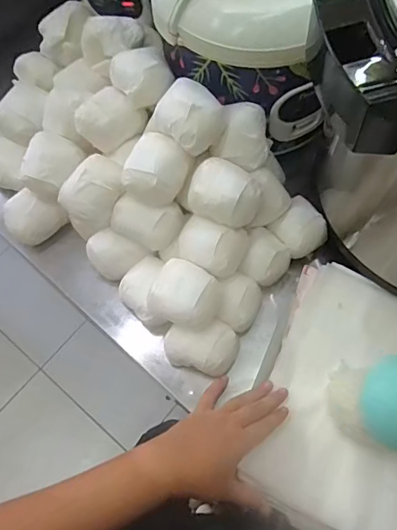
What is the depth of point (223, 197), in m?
0.512
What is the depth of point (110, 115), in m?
0.559
